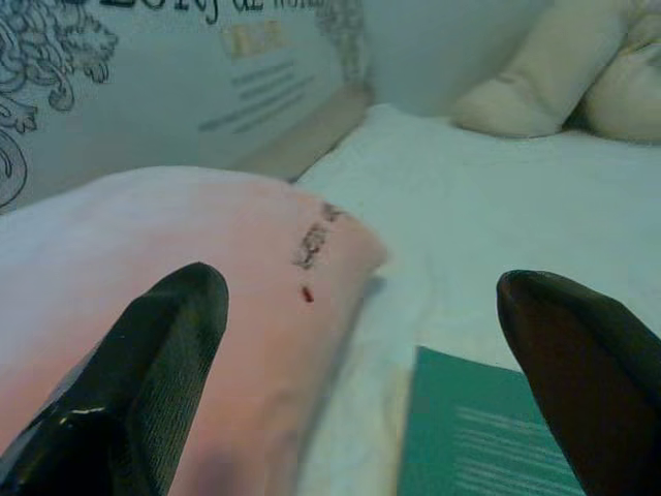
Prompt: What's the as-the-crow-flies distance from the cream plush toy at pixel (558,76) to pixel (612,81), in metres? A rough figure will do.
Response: approximately 0.11 meters

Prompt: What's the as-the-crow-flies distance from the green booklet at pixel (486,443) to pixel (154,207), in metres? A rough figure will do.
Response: approximately 0.25 meters

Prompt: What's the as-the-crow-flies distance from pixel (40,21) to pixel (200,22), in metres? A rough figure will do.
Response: approximately 0.21 meters

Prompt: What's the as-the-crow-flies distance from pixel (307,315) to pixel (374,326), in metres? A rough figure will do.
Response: approximately 0.12 meters

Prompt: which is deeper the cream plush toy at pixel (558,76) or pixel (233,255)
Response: the cream plush toy at pixel (558,76)

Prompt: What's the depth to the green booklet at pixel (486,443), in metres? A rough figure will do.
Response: approximately 0.26 meters

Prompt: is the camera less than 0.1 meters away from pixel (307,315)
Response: no

